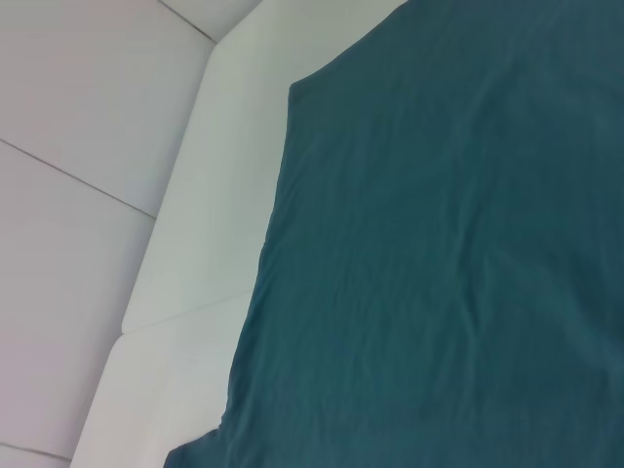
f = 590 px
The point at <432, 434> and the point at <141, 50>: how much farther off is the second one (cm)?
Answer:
67.2 cm
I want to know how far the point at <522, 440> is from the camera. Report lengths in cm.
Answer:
32.5 cm
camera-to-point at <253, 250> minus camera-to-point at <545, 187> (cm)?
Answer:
27.9 cm
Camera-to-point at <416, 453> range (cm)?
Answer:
37.3 cm
